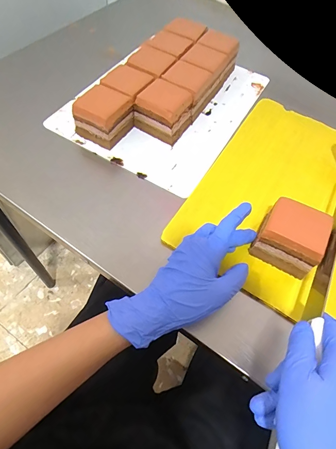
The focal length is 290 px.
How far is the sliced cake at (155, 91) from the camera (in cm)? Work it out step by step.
Edges: (95, 144), (228, 34)
True size ≈ 26.8 cm
Apparent size = √((228 - 95)² + (144 - 34)²) = 173 px
Distance from the camera = focal length × true size / apparent size = 290 × 26.8 / 173 = 44.9 cm
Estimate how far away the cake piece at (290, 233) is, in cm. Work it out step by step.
Edges: (309, 206), (278, 269)
True size ≈ 7.9 cm
Apparent size = √((309 - 278)² + (269 - 206)²) = 70 px
Distance from the camera = focal length × true size / apparent size = 290 × 7.9 / 70 = 32.7 cm
